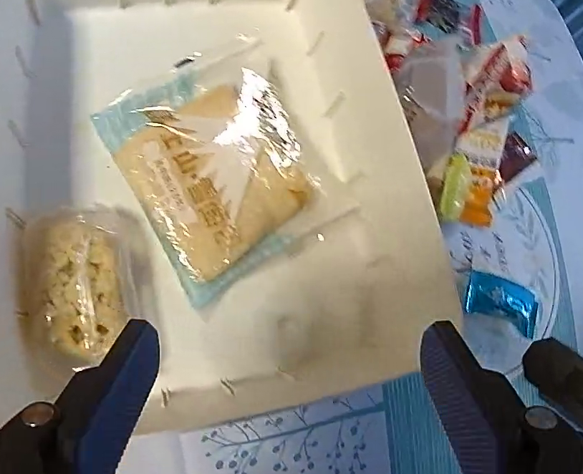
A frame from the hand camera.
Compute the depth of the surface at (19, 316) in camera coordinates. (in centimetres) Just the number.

21.4

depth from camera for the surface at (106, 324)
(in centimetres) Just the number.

23.1

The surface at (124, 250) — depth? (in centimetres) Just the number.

25.3

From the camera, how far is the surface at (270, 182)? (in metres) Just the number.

0.280

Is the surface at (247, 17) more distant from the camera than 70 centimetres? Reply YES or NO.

NO

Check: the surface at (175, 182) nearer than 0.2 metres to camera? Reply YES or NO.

NO

